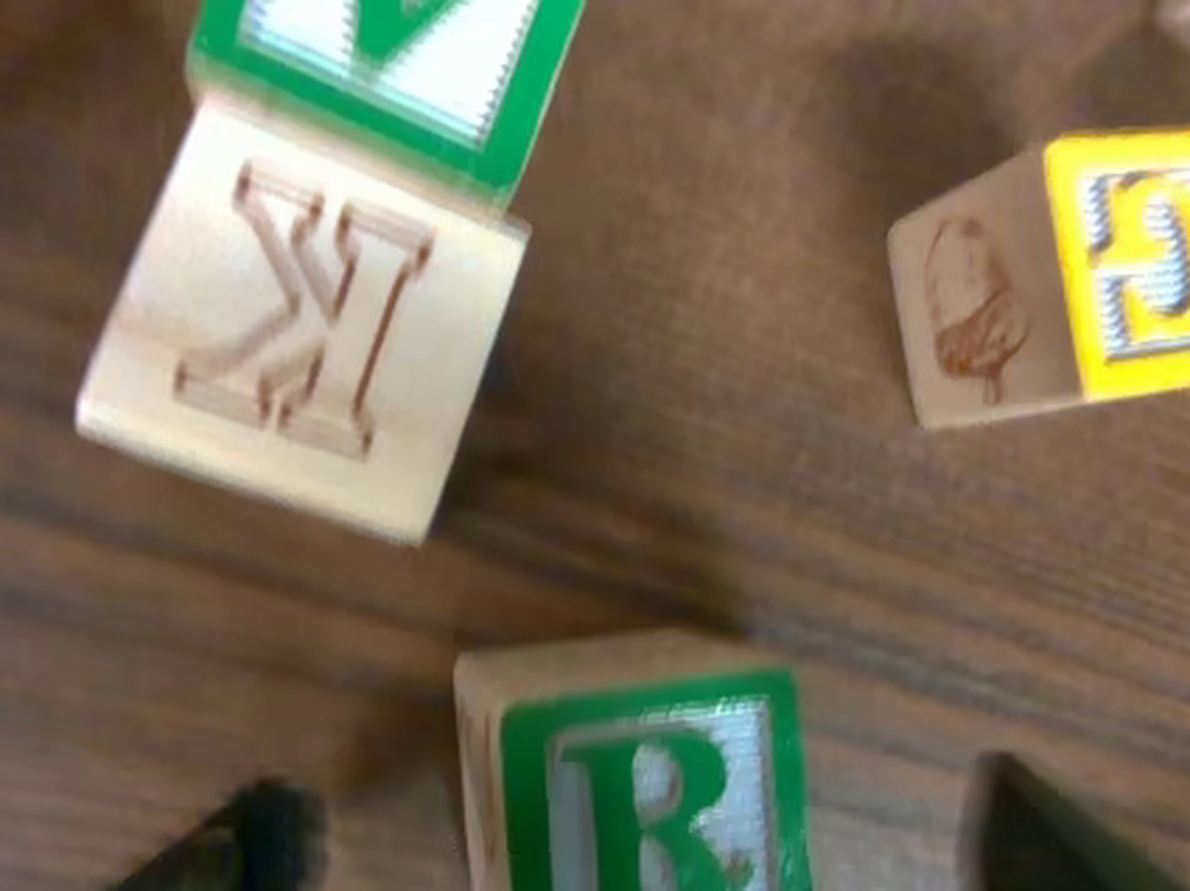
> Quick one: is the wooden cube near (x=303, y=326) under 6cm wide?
Yes.
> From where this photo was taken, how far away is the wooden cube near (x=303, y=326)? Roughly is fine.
0.08m.
